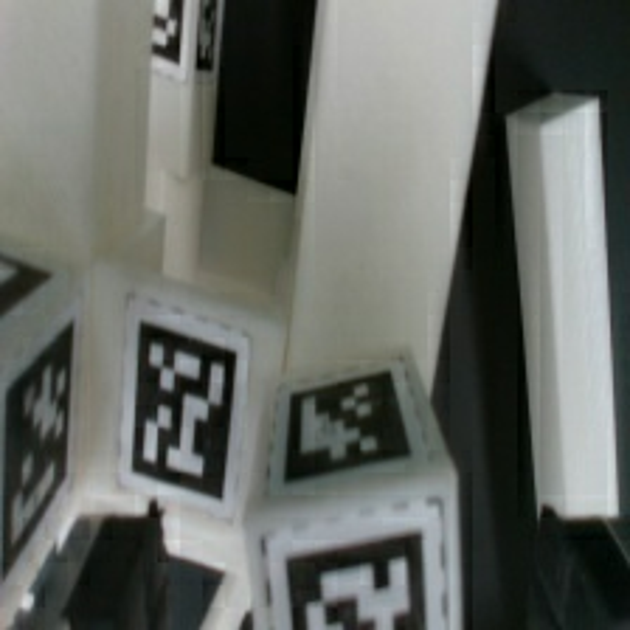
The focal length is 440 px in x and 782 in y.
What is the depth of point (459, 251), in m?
0.191
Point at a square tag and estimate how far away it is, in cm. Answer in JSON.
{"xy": [184, 375], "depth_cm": 9.3}
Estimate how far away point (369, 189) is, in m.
0.087
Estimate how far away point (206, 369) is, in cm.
9.3
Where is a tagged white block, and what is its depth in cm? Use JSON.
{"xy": [555, 142], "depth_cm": 15.3}
